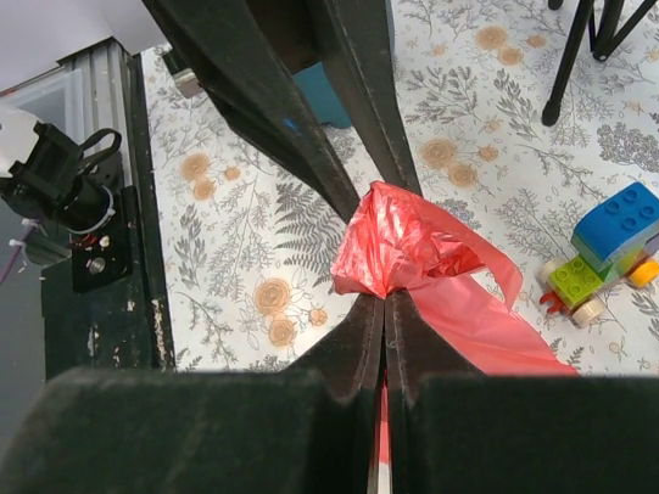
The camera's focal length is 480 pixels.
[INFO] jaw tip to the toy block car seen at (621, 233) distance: 24.3 centimeters
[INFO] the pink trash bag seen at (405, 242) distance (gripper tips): 2.3 centimeters
